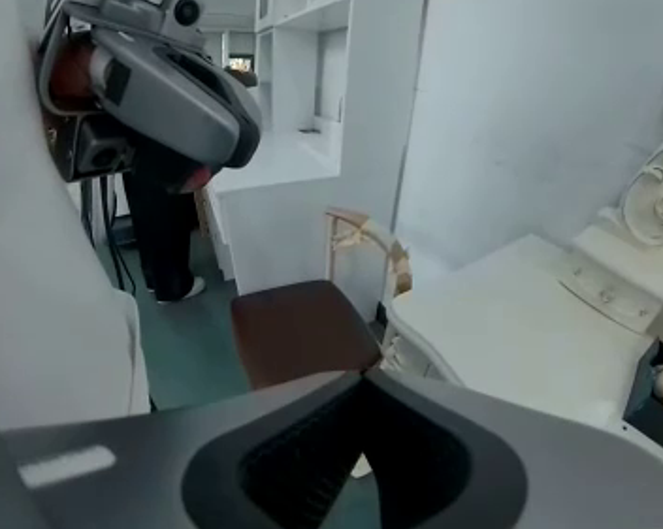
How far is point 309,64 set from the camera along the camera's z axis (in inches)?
47.20

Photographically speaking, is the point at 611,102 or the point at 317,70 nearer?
the point at 611,102

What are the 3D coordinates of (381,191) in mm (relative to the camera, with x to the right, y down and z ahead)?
(174, -259, 969)

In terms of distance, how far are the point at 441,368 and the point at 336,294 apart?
25.23 inches

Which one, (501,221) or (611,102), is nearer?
(611,102)

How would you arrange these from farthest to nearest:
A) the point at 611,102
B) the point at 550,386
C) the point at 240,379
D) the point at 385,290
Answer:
the point at 385,290 > the point at 240,379 > the point at 611,102 > the point at 550,386

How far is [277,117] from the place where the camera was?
4.230ft

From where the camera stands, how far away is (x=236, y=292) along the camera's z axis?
153.5 cm

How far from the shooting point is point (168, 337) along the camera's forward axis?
4.180 ft

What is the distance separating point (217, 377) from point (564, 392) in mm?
1192

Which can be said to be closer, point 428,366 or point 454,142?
point 428,366

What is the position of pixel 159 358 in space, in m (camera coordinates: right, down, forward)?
(-0.775, 0.427, 1.184)

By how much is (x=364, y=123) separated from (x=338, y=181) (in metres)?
0.198

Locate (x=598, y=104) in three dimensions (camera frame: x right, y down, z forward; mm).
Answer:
(532, -319, 374)

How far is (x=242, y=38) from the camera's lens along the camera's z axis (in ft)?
12.333

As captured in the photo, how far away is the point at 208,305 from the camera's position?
1.447 metres

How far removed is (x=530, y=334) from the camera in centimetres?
35.2

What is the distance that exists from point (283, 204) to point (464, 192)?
53.5 cm

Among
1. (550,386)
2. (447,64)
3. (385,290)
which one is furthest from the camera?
(385,290)

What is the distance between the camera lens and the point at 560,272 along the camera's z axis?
443mm

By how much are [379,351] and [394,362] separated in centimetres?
33.0

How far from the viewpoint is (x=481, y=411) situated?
3.02 inches

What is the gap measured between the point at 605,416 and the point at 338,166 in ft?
2.810
